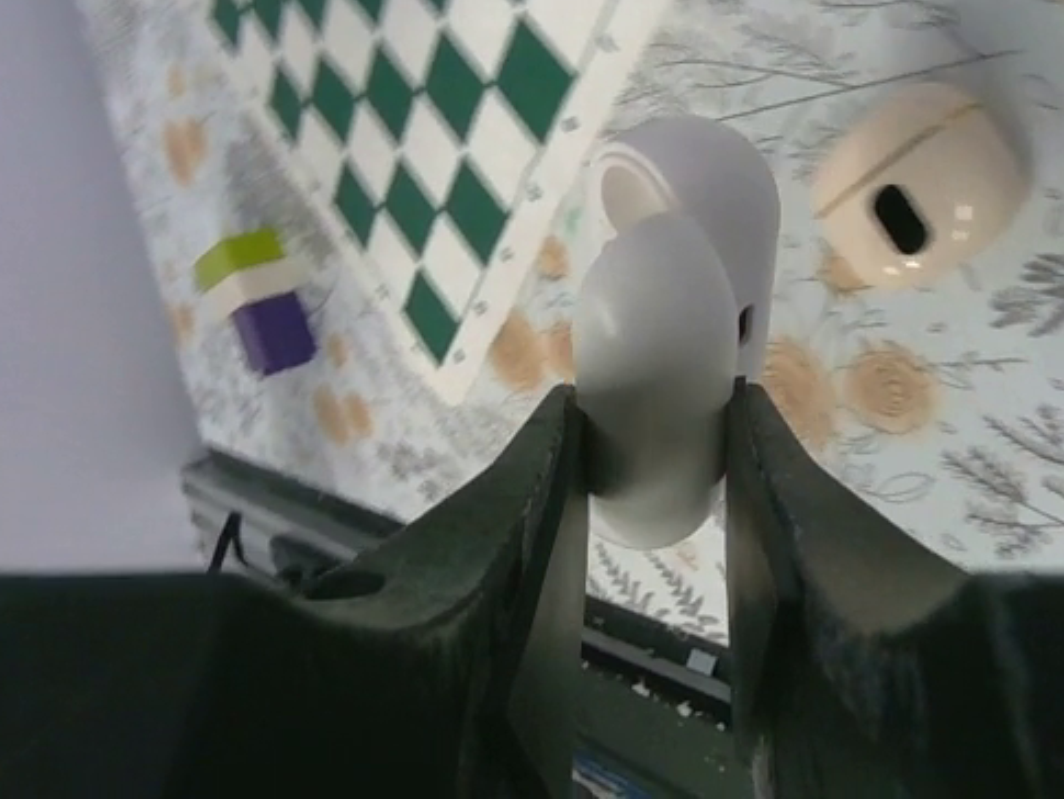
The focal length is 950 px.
Q1. Would the beige charging case make it through a 100 mm-wide passage?
A1. yes

Q2. depth of the beige charging case
I need it in millimeters.
A2. 230

